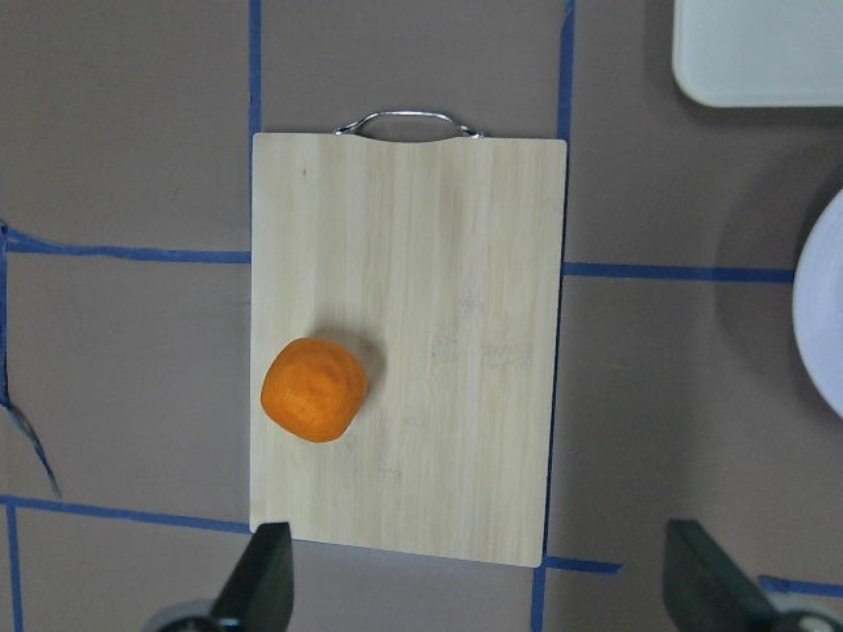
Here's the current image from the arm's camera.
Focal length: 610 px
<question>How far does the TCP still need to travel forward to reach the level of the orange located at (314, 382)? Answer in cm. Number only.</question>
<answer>26.2</answer>
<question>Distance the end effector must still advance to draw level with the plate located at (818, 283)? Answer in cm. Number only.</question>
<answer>26.0</answer>
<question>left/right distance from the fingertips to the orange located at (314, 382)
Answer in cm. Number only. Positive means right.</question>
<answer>-9.1</answer>
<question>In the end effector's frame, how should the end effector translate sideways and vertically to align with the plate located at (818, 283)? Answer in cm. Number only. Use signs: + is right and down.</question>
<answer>(25.1, -5.2)</answer>
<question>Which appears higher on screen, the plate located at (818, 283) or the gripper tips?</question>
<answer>the plate located at (818, 283)</answer>
